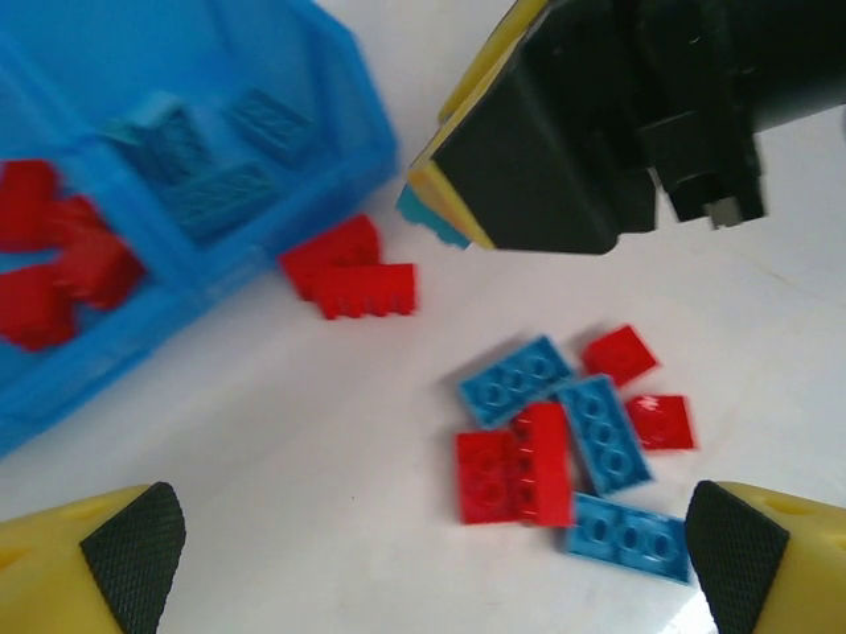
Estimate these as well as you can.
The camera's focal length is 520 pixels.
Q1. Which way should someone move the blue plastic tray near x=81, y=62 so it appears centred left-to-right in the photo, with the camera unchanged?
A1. right

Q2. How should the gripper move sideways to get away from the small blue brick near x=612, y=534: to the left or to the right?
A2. left

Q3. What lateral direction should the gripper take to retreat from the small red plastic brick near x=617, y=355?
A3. left

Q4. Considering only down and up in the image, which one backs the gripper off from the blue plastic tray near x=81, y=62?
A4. down

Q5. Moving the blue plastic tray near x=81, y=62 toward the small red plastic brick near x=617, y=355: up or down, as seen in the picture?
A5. down

